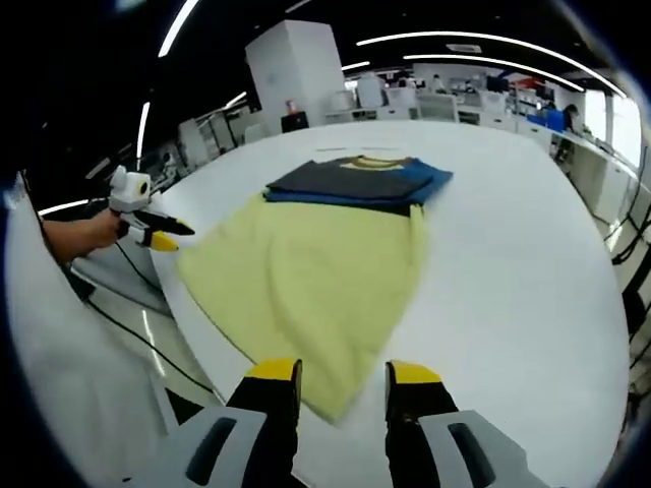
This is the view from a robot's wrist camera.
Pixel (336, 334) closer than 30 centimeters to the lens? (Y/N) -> Y.
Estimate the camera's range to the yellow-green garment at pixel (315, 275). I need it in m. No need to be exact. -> I'd estimate 0.20 meters.
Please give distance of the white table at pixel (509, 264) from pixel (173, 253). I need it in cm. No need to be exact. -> Straight line: 52 centimeters.
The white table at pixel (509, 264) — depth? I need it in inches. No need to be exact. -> Its depth is about 6 inches.
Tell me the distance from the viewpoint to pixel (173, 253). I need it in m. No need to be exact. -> It's roughly 0.34 meters from the lens.
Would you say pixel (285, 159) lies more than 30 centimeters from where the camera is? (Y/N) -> Y.
